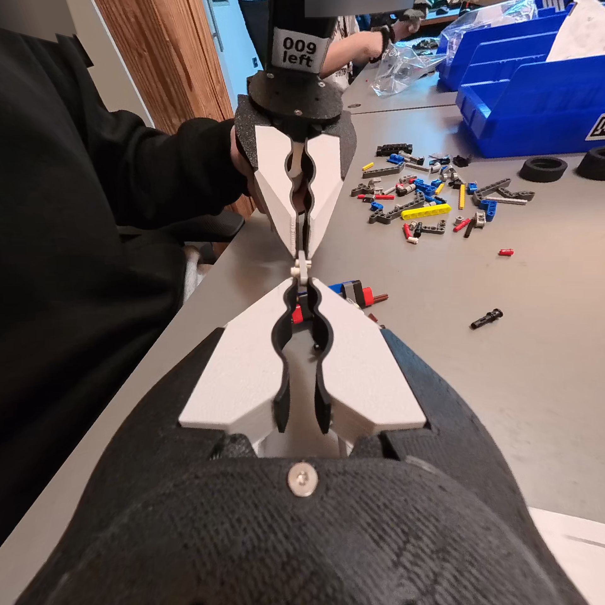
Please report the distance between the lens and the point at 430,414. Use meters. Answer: 0.066 m
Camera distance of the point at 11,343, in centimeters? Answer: 17.4 cm
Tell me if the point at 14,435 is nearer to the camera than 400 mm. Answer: Yes
